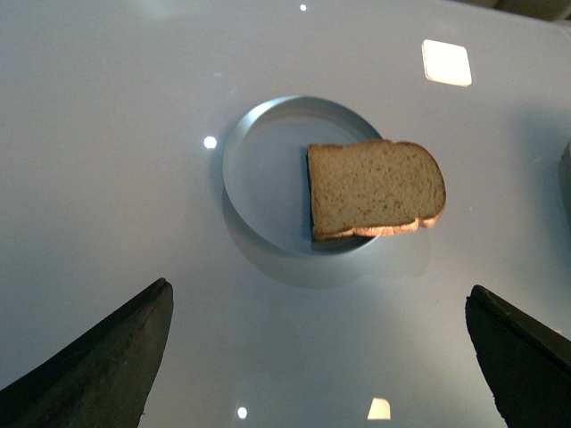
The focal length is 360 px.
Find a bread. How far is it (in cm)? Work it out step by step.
Position in the image: (375, 187)
Endpoints: (310, 193), (444, 183)
Size in the image = √((444 - 310)² + (193 - 183)²) = 134 px
Actual size ≈ 14.2 cm
Depth = focal length × actual size / size in the image = 360 × 14.2 / 134 = 38.1 cm
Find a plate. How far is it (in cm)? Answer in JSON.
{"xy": [263, 170], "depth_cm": 40.0}
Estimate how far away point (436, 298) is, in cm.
37.7
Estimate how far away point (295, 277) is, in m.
0.360
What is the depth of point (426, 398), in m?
0.337
